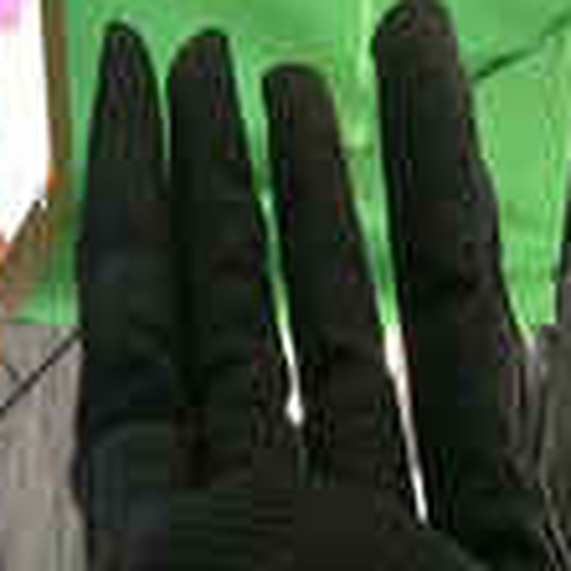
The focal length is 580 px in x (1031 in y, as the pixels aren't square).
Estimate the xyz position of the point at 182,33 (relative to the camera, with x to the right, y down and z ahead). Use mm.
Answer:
(-230, -318, 1293)

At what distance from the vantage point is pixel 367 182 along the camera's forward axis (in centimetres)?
130.3

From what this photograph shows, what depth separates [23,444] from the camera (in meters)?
1.792

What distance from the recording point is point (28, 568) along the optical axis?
71.63 inches

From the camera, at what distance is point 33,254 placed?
16.92 inches

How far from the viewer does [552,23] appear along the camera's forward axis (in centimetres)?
124.8

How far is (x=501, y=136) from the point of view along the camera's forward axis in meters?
1.292

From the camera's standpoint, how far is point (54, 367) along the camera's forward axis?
200.9 cm

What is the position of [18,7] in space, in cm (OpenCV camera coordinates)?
(-15.2, -8.9, 32.8)

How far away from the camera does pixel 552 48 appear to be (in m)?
1.256

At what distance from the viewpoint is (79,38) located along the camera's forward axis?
1296 millimetres

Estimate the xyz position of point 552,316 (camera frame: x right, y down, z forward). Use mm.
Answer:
(641, 41, 1379)
